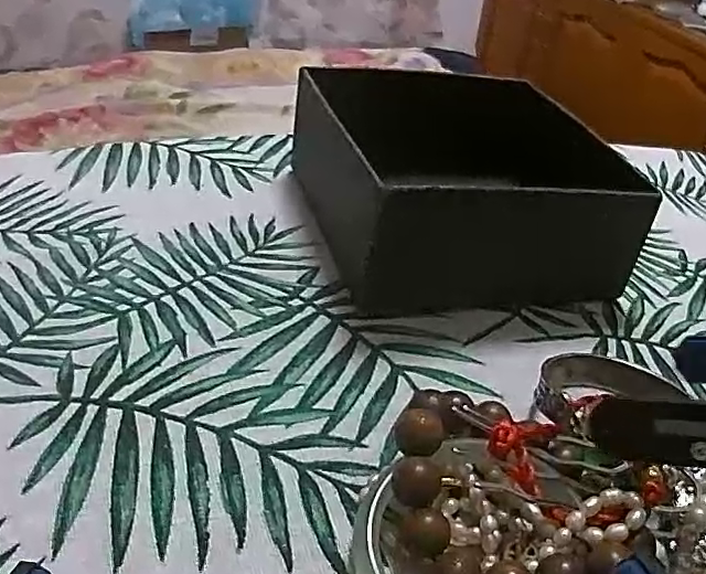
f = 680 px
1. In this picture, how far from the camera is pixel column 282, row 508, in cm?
18.6
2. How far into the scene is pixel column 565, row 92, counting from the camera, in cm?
187.9
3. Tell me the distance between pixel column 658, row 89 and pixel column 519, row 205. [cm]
151.9
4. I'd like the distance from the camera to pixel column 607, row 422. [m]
0.179
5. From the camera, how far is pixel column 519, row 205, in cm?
24.4
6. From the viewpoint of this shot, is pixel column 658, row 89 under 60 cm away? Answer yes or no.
no
